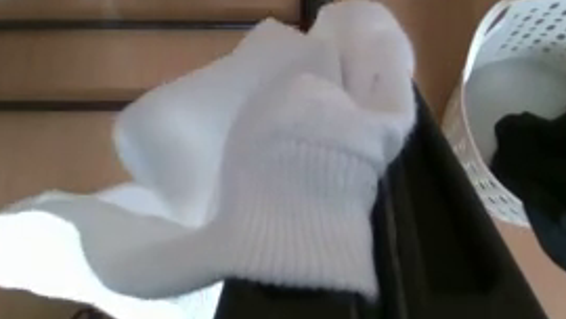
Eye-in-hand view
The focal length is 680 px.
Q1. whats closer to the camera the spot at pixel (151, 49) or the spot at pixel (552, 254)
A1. the spot at pixel (552, 254)

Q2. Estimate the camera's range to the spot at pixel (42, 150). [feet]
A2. about 4.4 ft

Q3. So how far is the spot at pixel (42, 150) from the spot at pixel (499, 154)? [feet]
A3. about 2.9 ft

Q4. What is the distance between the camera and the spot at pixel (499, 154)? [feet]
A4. about 4.2 ft

